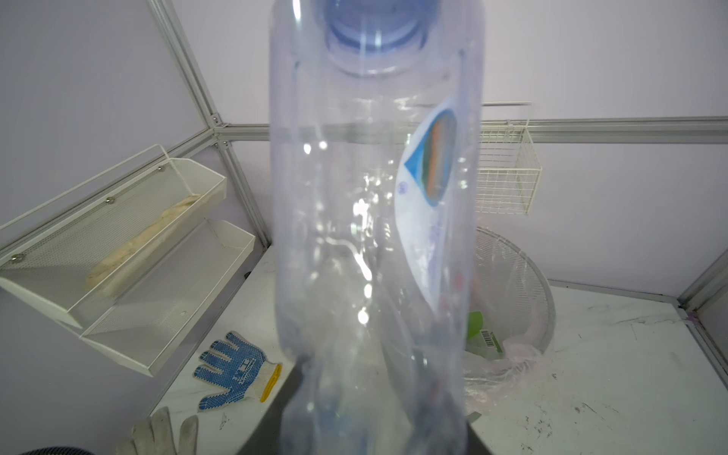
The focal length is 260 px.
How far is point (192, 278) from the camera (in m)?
0.66
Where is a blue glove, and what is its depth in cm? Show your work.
Location: (239, 368)
Opposite edges: (193, 374), (271, 362)
Size in pixels = √((271 − 193)² + (374 − 362)²) = 79 px
True size ≈ 18.8 cm
Distance = focal length × true size ÷ size in pixels = 260 × 18.8 ÷ 79 = 61.9 cm
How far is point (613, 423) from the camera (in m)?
0.46
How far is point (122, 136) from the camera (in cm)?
52.0
